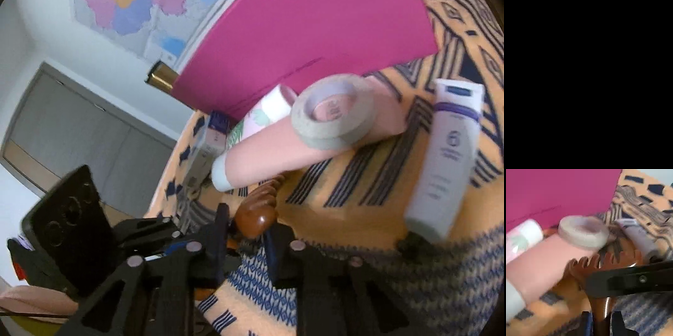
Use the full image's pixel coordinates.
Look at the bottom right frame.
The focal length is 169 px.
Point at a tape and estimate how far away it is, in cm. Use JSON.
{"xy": [582, 231], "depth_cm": 18.0}
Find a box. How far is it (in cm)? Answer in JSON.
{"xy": [513, 190], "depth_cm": 14.0}
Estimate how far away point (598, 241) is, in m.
0.177
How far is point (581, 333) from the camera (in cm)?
9.1
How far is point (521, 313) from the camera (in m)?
0.138
